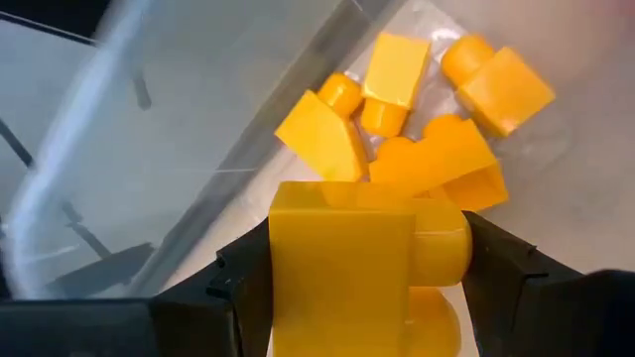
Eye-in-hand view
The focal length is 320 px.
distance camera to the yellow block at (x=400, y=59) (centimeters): 18
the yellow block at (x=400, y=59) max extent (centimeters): 6
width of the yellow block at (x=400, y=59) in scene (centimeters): 3
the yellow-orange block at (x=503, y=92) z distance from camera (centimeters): 16
